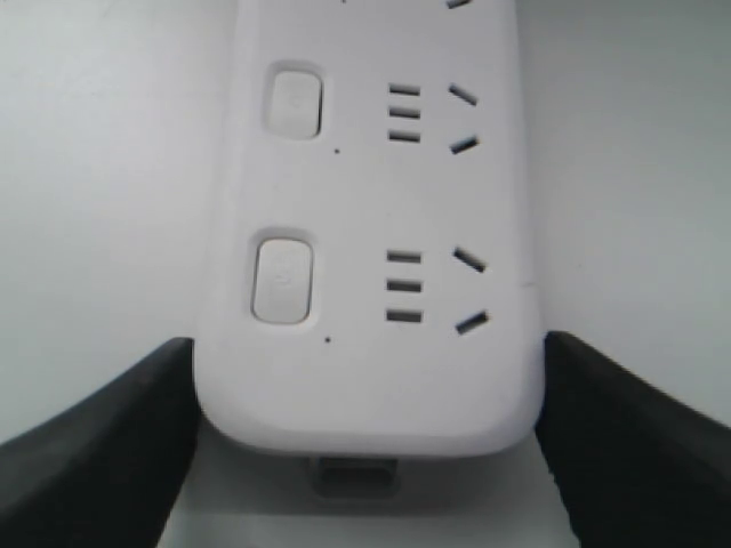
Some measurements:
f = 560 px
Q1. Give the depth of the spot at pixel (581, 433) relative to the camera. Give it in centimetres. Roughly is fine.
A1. 10 centimetres

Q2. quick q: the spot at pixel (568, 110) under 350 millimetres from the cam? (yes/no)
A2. Yes

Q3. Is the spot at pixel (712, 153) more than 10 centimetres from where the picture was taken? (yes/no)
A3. Yes

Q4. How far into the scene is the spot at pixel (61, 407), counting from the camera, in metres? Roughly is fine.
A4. 0.13 metres

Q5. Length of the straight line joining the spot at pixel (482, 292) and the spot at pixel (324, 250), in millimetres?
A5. 34 millimetres

